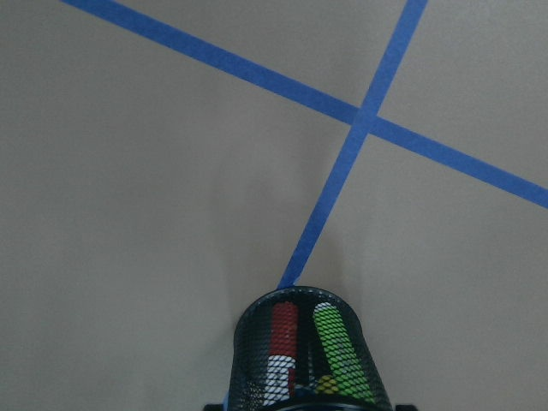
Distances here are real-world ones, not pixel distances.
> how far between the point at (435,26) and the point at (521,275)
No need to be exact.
16 cm.
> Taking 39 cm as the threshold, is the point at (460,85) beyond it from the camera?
No.
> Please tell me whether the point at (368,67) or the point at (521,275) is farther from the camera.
The point at (521,275).
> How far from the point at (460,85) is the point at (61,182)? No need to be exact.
22 cm.
